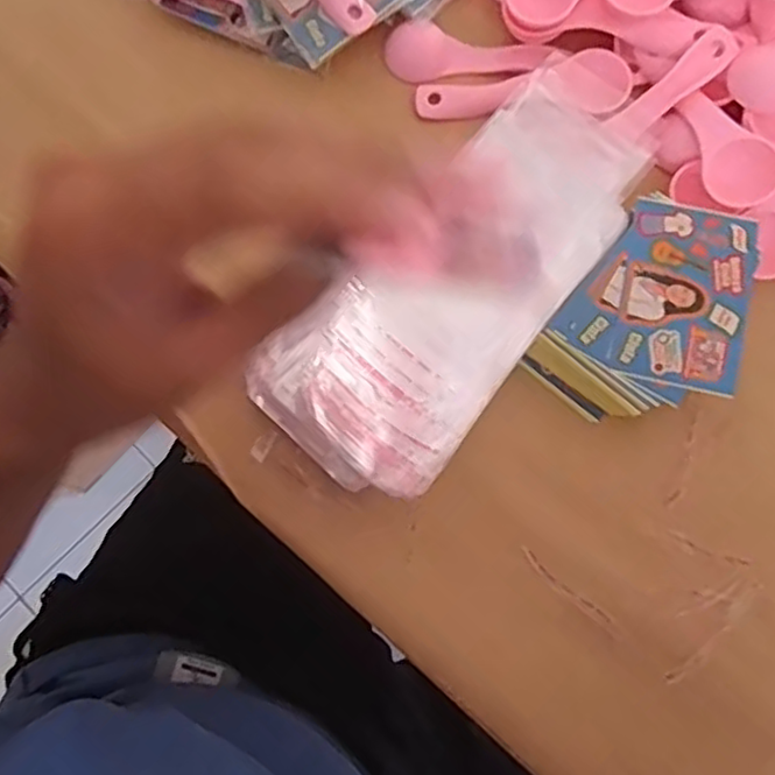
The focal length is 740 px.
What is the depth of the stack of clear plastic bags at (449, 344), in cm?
36.9
